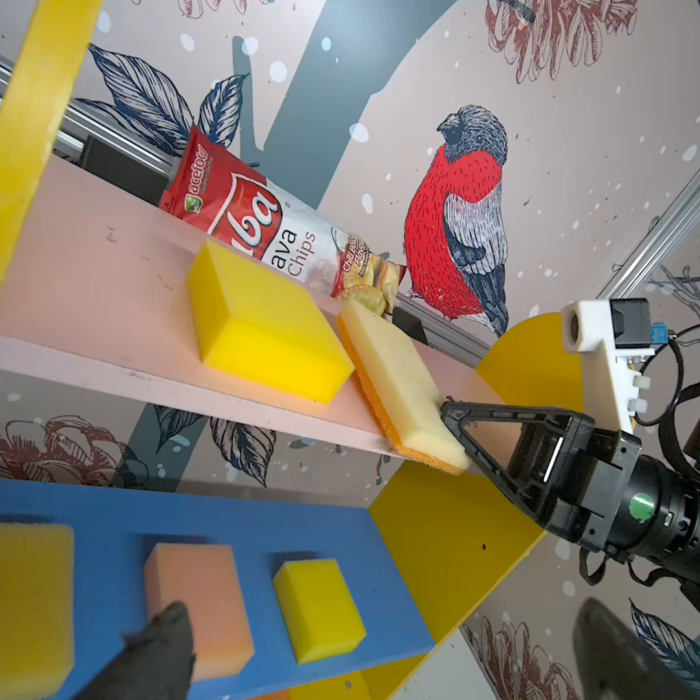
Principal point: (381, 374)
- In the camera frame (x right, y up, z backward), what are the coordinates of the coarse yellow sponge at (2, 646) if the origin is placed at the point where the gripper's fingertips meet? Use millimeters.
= (-236, -111, -178)
